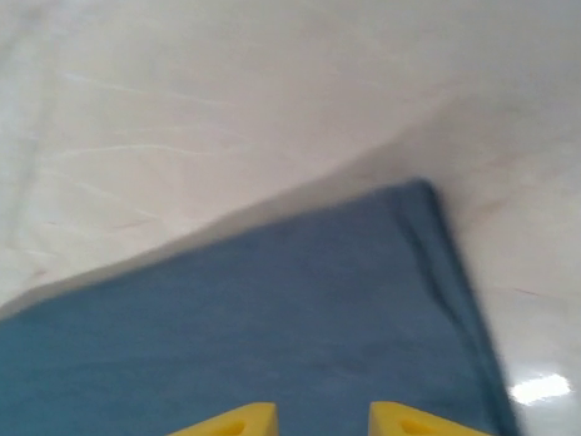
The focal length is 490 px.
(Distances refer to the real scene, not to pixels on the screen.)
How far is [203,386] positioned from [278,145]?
0.097 m

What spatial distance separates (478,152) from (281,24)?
72 millimetres

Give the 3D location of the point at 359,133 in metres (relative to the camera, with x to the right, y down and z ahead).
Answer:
(0.022, -0.026, 0.154)

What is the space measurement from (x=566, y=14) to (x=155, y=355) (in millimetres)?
178

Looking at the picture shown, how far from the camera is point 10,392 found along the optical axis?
0.217 metres

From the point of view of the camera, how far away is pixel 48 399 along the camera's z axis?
0.212m

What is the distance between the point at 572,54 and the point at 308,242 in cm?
9.5

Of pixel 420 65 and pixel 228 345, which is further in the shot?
pixel 228 345

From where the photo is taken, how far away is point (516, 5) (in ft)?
0.442

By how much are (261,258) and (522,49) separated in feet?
0.338

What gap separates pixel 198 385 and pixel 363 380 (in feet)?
0.214

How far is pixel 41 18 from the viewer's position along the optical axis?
18.3 cm

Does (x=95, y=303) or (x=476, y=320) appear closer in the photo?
(x=476, y=320)

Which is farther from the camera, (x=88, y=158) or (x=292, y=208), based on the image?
(x=88, y=158)

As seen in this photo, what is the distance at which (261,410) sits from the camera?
0.277 feet

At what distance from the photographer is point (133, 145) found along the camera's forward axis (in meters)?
0.180

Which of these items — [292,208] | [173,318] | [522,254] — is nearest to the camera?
[522,254]

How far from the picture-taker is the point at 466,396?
0.511 ft

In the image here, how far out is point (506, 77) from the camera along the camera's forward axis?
13.8cm

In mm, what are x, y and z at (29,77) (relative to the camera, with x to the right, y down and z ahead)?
(-97, -52, 189)

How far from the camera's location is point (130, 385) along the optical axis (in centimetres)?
19.9

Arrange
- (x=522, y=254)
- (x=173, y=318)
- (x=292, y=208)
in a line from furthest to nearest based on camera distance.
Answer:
(x=173, y=318), (x=292, y=208), (x=522, y=254)

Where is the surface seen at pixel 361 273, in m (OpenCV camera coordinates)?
(0.023, 0.018, 0.161)
